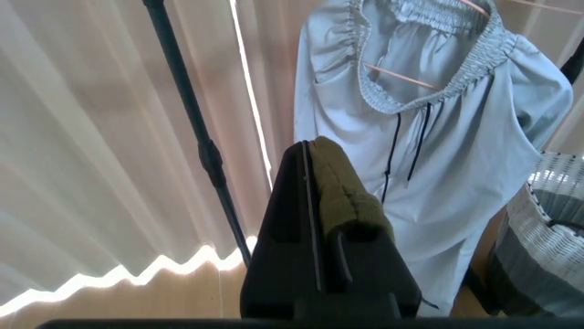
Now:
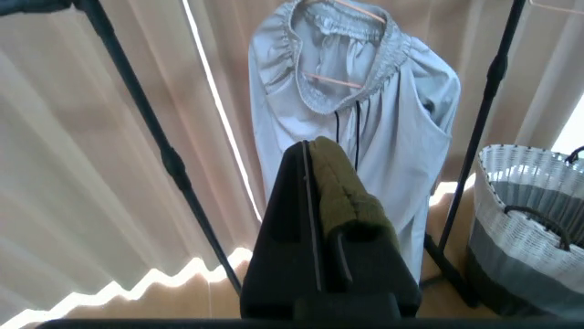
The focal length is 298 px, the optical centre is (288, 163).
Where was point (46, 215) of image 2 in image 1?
[56, 196]
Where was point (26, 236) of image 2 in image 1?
[33, 216]
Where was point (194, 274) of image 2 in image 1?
[204, 262]
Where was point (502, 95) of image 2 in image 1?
hidden
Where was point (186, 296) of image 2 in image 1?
[195, 283]
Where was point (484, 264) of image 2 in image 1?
[510, 275]
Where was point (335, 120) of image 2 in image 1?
[395, 121]
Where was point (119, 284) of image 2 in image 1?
[126, 269]
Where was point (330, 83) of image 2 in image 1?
[394, 78]
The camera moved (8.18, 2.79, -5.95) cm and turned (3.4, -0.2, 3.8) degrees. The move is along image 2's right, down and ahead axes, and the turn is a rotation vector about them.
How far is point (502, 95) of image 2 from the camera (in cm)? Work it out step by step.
Same point in image 1: hidden, so can't triangulate
Depth by eye ≈ 97.0 cm
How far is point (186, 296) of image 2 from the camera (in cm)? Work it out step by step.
Same point in image 1: (195, 283)
Lens distortion: small
Corrected for the turn = (195, 283) rotated by (-3.4, 0.2, -3.8) degrees = (203, 310)
Shift in x = 203 − 186 = 17 px
Pixels from centre = 203 − 288 = -85 px
Depth = (focal length × move right − pixels from centre × move ahead) ÷ shift = (298 × 8.18 − (-85) × (-5.95)) ÷ 17 = (2437.64 − 505.75) ÷ 17 = 1931.89 ÷ 17 = 113.6 cm
